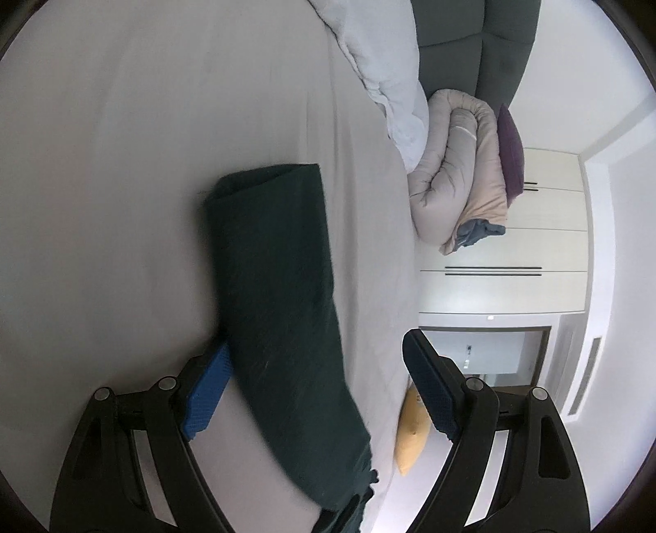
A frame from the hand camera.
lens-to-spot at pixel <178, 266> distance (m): 0.096
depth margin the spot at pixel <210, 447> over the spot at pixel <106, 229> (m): 0.035
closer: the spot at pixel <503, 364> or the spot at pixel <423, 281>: spot at pixel <423, 281>
